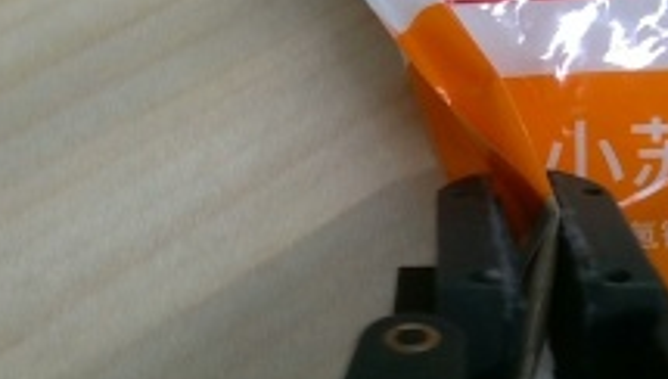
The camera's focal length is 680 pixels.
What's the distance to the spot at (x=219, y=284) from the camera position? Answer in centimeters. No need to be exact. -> I'd estimate 12 cm.
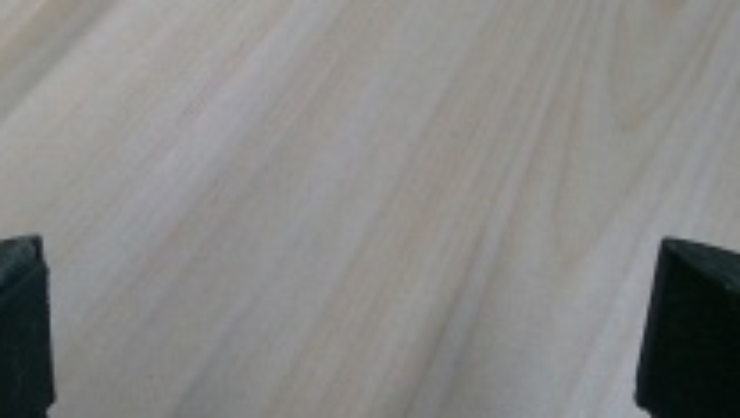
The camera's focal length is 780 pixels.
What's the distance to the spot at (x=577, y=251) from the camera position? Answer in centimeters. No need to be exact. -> I'd estimate 16 cm.
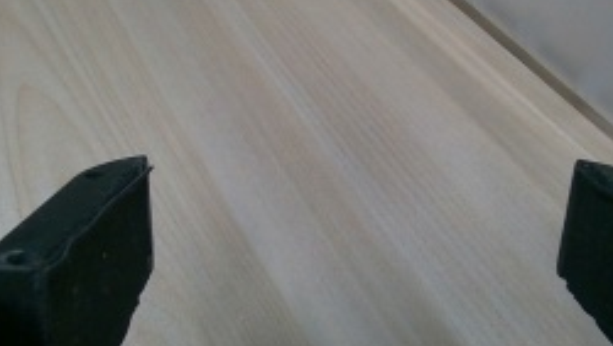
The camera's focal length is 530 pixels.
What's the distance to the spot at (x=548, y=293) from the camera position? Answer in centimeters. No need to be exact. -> I'd estimate 14 cm.
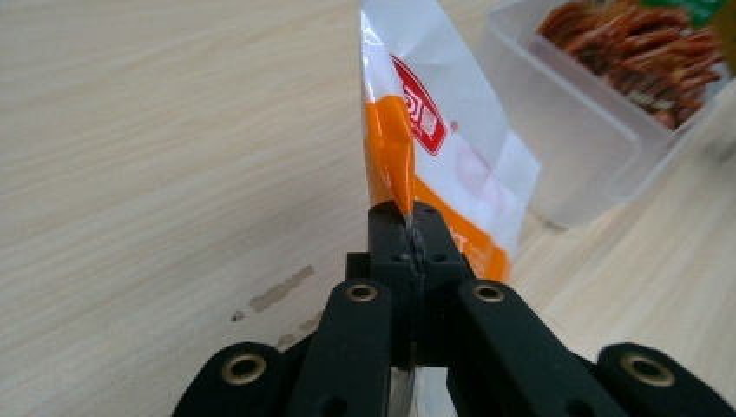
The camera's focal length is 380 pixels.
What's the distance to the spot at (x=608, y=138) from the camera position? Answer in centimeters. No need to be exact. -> I'd estimate 20 cm.
